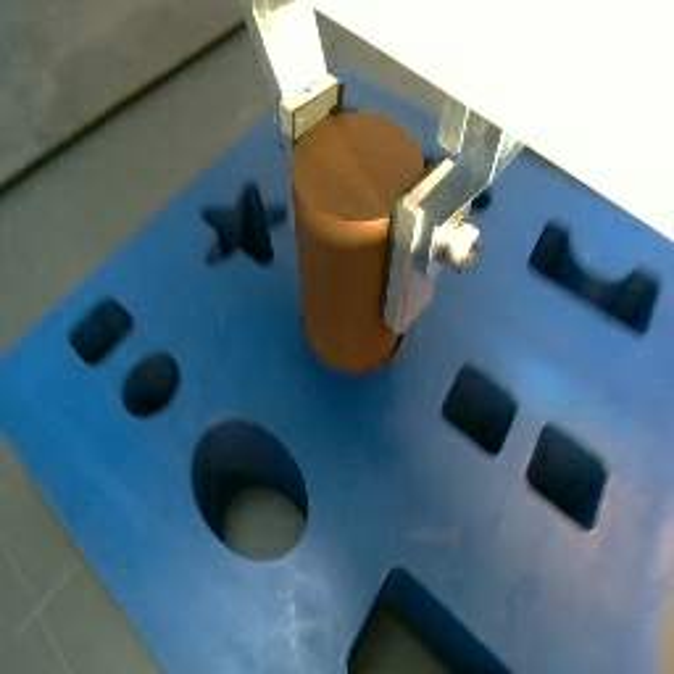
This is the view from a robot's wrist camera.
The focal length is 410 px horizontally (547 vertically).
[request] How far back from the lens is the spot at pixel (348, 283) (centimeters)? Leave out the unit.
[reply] 13.0
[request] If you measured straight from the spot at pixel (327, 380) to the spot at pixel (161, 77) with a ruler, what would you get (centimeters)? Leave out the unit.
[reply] 30.8
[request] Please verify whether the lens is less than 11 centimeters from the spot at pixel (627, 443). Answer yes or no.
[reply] no
